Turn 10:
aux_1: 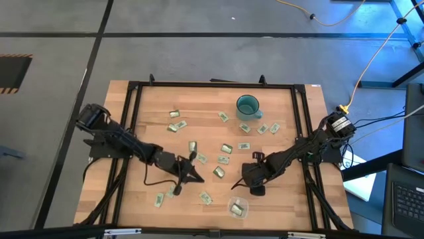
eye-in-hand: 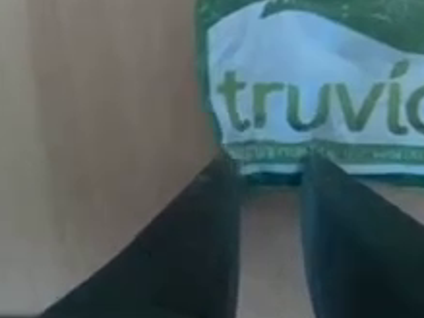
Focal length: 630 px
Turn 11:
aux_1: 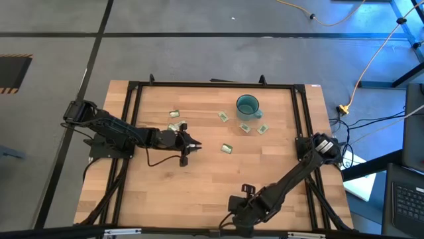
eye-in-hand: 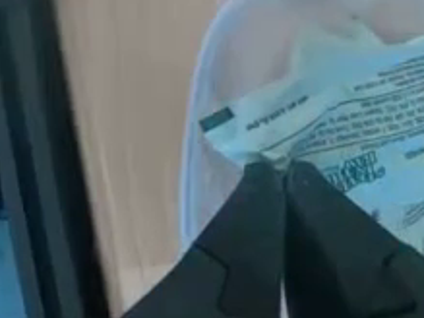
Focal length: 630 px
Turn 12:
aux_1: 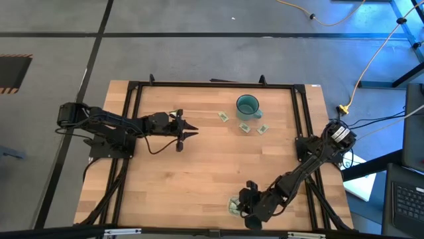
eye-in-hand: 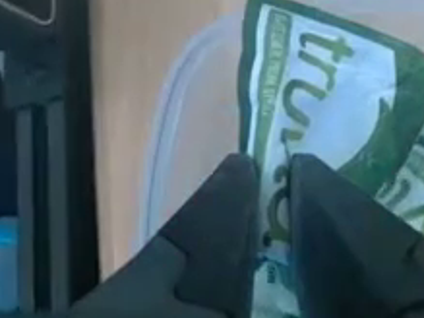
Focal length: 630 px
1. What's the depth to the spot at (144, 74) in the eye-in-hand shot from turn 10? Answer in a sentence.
The depth of the spot at (144, 74) in the eye-in-hand shot from turn 10 is 9.7 cm.
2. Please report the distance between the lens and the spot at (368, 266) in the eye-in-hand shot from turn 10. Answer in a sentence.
Looking through the camera, the spot at (368, 266) in the eye-in-hand shot from turn 10 is about 7.4 cm away.
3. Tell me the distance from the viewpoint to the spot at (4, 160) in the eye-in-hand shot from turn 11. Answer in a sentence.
The photo places the spot at (4, 160) in the eye-in-hand shot from turn 11 at a depth of 19.6 cm.
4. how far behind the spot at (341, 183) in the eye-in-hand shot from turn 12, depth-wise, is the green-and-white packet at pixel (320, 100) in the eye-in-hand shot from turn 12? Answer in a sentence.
The distance from the camera to the green-and-white packet at pixel (320, 100) in the eye-in-hand shot from turn 12 minus the distance to the spot at (341, 183) in the eye-in-hand shot from turn 12 comes out to 2.1 cm.
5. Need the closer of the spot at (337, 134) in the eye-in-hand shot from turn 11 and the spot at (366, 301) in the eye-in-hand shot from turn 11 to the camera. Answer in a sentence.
Of the spot at (337, 134) in the eye-in-hand shot from turn 11 and the spot at (366, 301) in the eye-in-hand shot from turn 11, the shallower in depth is the spot at (366, 301) in the eye-in-hand shot from turn 11.
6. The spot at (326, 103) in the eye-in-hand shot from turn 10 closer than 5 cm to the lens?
Nope.
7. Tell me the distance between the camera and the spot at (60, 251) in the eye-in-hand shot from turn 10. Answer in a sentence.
The spot at (60, 251) in the eye-in-hand shot from turn 10 sits 10.4 cm from the camera.
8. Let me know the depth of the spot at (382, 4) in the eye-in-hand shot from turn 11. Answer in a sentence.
Along the camera's viewing axis, the spot at (382, 4) in the eye-in-hand shot from turn 11 is 16.7 cm out.
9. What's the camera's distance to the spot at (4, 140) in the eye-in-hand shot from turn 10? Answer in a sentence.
Looking through the camera, the spot at (4, 140) in the eye-in-hand shot from turn 10 is about 10.0 cm away.
